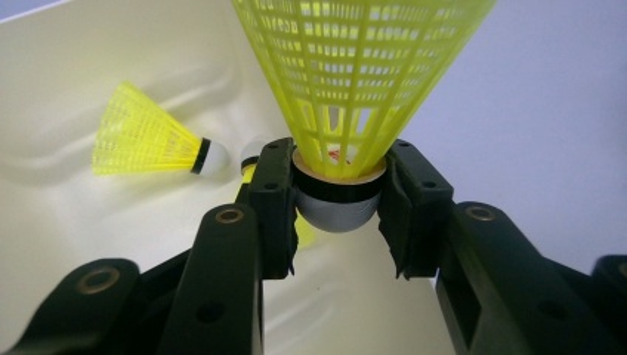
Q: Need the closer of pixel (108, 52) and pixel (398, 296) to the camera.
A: Pixel (108, 52).
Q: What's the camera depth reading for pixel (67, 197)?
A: 0.23 metres.
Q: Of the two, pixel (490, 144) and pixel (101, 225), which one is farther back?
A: Pixel (490, 144).
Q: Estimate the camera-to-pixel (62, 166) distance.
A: 0.23 metres.
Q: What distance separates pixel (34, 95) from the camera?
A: 0.21 metres.
